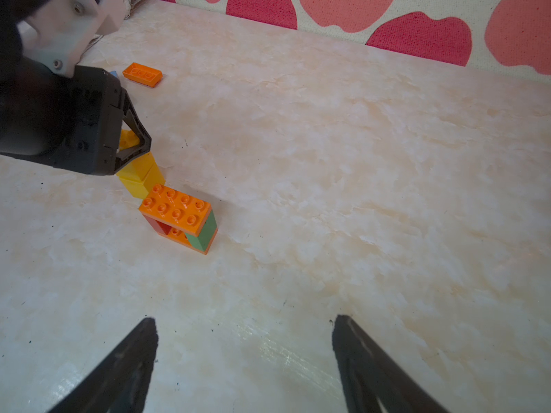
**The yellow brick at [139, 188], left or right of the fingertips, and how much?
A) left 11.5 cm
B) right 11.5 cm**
A

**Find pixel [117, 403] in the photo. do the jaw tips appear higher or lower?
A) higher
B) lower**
A

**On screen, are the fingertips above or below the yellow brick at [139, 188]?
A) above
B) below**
B

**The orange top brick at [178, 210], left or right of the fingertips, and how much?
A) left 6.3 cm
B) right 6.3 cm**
A

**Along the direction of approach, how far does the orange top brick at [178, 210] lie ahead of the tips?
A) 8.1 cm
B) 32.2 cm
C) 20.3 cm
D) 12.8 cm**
D

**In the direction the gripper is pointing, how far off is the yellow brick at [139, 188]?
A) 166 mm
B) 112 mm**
A

